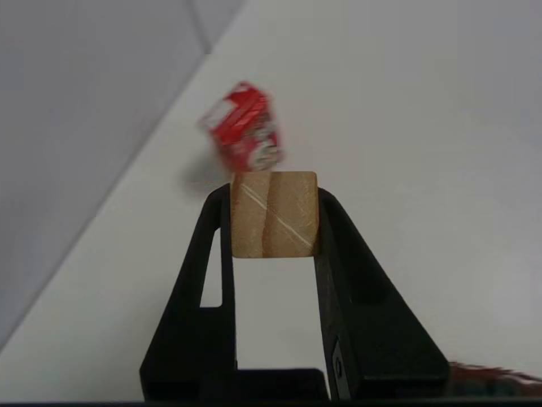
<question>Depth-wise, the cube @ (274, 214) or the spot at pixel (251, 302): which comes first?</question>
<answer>cube @ (274, 214)</answer>
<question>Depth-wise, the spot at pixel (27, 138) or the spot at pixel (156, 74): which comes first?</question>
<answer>spot at pixel (27, 138)</answer>
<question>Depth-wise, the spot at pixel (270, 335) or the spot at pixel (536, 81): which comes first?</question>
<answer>spot at pixel (270, 335)</answer>
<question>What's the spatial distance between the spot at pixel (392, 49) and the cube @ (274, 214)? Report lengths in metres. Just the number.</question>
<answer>0.335</answer>
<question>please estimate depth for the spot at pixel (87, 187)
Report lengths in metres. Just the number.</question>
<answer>0.327</answer>
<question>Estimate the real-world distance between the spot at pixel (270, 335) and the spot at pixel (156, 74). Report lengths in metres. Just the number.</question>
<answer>0.262</answer>
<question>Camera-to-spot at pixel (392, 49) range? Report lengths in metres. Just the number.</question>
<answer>0.364</answer>
